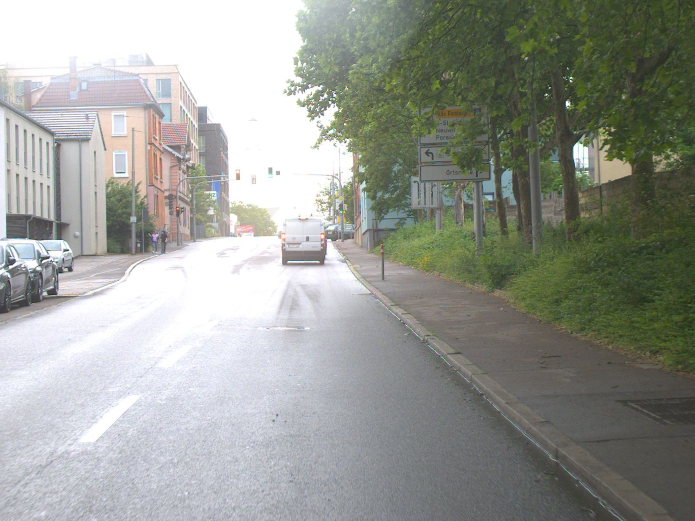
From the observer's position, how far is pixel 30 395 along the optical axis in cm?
1378

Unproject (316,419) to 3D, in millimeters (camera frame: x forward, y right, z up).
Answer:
(12367, -259, -1310)

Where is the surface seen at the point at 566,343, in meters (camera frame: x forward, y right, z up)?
(18.46, 2.70, -1.02)

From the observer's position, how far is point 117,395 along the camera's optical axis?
45.1ft

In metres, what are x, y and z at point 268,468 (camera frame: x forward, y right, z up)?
(9.74, -0.51, -1.35)

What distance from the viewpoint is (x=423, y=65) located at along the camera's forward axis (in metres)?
25.3

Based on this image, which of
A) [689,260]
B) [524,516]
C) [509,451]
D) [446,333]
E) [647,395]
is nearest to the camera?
[524,516]

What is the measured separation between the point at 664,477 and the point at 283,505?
222 centimetres

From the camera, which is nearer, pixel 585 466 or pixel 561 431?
pixel 585 466

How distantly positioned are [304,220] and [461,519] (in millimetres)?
61973

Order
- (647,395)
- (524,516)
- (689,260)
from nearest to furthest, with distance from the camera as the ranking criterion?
(524,516) < (647,395) < (689,260)

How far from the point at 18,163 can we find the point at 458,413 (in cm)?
5937

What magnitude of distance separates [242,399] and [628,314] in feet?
22.0

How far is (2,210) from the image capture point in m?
66.0

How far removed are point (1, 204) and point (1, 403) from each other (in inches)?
2135

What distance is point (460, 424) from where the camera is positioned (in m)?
12.1

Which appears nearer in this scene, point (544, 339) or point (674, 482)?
point (674, 482)

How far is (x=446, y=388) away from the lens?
48.5 ft

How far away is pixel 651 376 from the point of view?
47.4 feet

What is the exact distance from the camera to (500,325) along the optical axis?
2251cm

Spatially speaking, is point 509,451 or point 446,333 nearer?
point 509,451

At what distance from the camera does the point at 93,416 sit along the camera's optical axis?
12.3 metres

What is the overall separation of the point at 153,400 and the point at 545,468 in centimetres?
479
